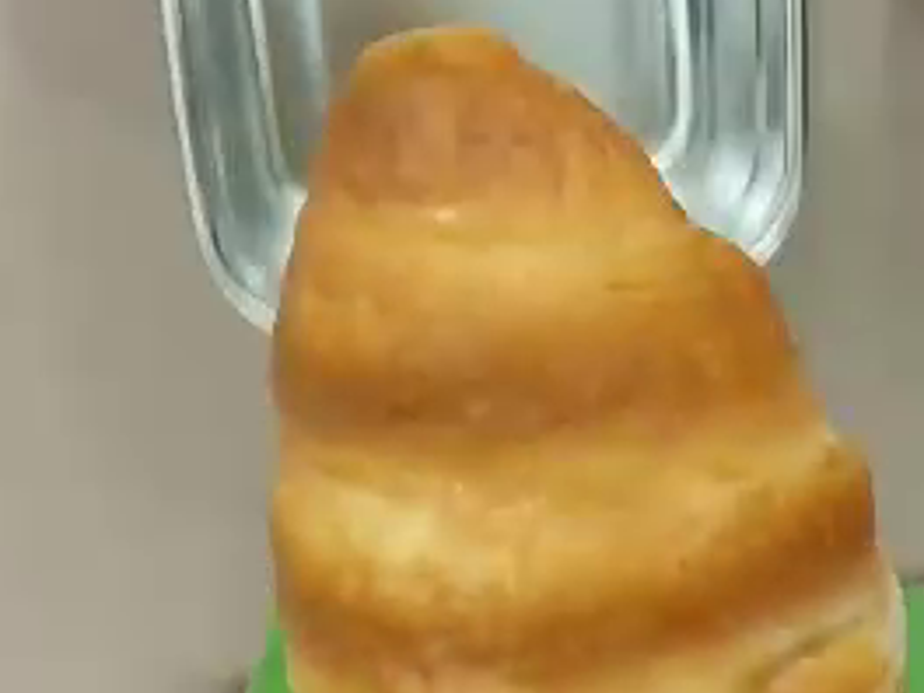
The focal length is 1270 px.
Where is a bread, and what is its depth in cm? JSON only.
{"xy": [572, 586], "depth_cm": 9.4}
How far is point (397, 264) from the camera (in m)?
0.098
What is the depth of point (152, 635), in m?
0.333
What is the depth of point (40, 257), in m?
0.294
